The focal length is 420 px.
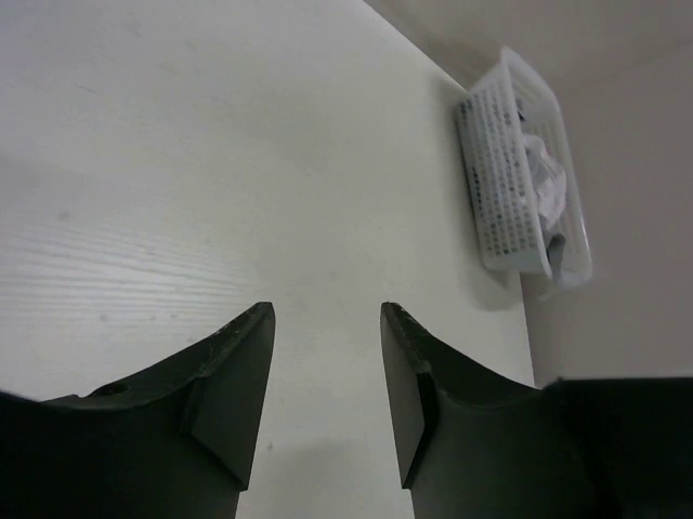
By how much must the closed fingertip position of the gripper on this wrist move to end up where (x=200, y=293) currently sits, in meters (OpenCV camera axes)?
(-0.094, 0.003, 0.152)

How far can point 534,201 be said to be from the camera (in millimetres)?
555

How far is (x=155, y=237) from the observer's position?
0.285m

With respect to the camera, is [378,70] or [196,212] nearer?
[196,212]

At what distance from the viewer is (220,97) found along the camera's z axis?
345mm

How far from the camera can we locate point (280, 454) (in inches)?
12.78

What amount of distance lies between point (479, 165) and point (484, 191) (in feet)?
0.136

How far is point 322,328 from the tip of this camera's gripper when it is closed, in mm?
235

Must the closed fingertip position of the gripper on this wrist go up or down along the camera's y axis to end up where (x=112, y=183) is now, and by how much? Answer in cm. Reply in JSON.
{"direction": "up", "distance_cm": 7.0}

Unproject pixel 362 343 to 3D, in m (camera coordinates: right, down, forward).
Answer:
(0.023, 0.076, 0.415)

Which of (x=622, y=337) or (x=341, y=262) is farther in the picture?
(x=622, y=337)

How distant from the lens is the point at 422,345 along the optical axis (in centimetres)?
9.9

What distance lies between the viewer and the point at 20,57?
0.245 metres

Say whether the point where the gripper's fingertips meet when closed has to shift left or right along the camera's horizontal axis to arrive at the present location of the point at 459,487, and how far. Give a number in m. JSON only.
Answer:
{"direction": "right", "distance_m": 0.023}

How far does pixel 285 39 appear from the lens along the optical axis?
41.6 centimetres

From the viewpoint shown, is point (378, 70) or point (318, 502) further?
point (378, 70)

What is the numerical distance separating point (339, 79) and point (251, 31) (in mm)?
117

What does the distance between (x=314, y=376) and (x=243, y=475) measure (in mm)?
259

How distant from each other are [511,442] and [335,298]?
35.4 centimetres

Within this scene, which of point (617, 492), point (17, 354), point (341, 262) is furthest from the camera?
point (341, 262)

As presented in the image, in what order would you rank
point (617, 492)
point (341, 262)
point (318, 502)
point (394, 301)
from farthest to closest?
point (394, 301)
point (341, 262)
point (318, 502)
point (617, 492)

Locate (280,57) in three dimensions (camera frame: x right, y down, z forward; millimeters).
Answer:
(-56, -201, 406)

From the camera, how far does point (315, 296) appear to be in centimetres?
38.2

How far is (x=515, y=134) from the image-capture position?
579mm

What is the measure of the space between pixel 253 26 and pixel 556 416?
1.423 ft

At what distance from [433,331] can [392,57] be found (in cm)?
36.6

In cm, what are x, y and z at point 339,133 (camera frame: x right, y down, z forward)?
(0.1, -14.1, 45.0)
